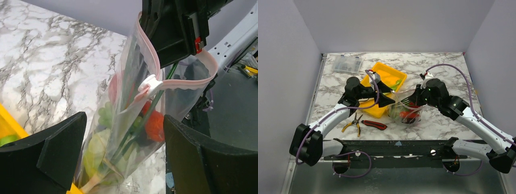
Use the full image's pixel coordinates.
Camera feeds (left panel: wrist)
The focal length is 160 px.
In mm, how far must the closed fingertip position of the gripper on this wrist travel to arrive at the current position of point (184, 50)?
118

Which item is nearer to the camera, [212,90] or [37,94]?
[37,94]

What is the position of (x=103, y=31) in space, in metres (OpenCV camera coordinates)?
(-0.115, -0.290, 0.677)

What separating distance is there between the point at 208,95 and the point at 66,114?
506 millimetres

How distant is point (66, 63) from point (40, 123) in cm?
22.1

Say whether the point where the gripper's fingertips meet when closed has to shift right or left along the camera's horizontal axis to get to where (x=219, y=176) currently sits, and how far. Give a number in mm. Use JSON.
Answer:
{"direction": "right", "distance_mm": 39}

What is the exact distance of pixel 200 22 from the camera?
0.169 meters

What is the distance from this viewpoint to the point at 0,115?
298 mm

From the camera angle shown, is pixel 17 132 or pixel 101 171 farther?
pixel 17 132

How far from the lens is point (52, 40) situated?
1.809 feet

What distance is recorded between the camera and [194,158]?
0.251 ft

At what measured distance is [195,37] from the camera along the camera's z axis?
0.585 feet

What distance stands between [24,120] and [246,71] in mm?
972

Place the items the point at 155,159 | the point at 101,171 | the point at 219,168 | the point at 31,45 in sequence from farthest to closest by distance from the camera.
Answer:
1. the point at 31,45
2. the point at 155,159
3. the point at 101,171
4. the point at 219,168

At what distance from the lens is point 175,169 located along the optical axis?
0.359ft

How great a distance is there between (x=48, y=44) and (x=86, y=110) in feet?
0.969

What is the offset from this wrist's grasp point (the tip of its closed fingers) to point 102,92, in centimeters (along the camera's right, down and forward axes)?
(-7.6, -3.7, 32.2)

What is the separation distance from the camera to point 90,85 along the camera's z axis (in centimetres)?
47.7

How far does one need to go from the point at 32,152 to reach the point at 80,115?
0.067 meters

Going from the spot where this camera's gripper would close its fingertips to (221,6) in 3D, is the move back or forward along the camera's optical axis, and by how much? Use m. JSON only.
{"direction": "forward", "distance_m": 0.031}

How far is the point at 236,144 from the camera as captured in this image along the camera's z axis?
492 millimetres

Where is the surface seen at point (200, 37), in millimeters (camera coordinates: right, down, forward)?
(82, -71, 182)

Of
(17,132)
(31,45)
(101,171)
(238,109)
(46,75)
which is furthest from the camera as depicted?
(238,109)

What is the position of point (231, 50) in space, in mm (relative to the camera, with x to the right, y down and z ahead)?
(262, -125, 403)

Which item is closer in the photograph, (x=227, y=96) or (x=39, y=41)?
(x=39, y=41)

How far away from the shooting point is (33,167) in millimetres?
69

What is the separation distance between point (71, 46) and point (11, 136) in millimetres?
366
